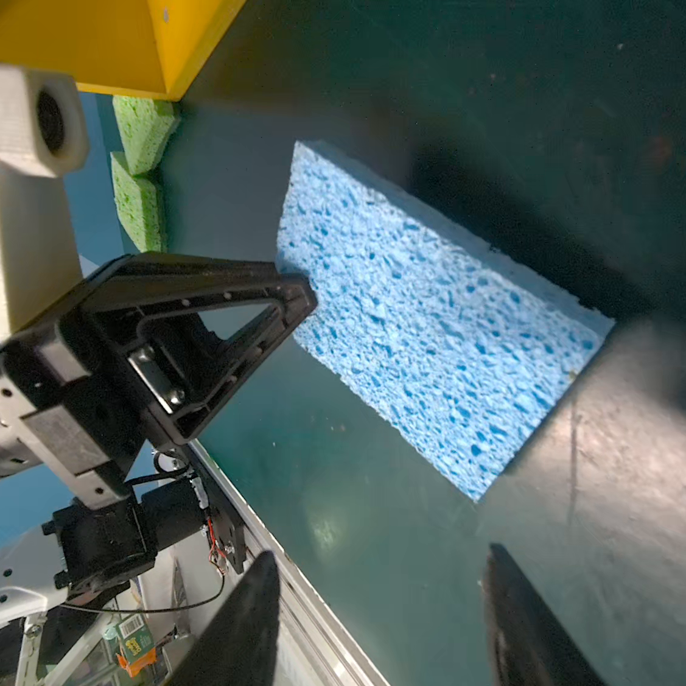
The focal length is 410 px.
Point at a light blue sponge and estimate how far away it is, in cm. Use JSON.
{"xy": [461, 343], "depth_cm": 13.2}
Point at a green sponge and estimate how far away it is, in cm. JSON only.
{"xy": [148, 117], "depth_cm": 33.1}
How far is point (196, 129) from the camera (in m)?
0.311
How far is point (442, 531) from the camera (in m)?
0.192
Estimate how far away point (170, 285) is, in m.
0.147
